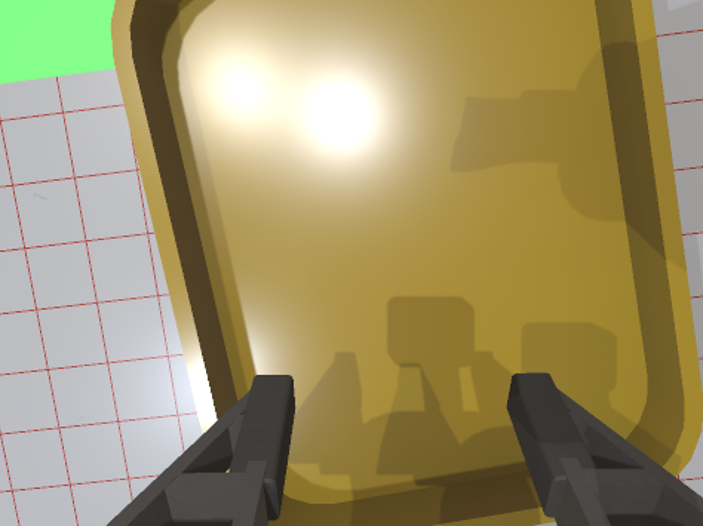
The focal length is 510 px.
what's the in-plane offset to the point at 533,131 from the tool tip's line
6.8cm right and 2.5cm up
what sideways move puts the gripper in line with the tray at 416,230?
1.6cm right
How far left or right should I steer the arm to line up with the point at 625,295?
11.2cm right
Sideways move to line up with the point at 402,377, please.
1.1cm right
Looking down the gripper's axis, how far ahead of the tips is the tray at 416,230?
About 12.3cm
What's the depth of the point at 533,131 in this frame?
About 22.8cm
